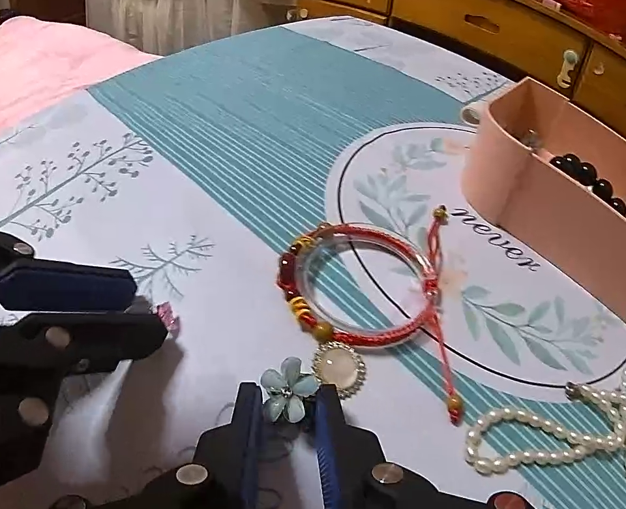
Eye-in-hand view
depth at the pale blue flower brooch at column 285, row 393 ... 12.3 cm
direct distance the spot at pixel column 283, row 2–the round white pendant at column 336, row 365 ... 166.9 cm
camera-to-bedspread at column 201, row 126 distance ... 25.9 cm
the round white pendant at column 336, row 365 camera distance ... 14.3 cm
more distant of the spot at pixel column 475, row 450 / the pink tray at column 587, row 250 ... The pink tray at column 587, row 250
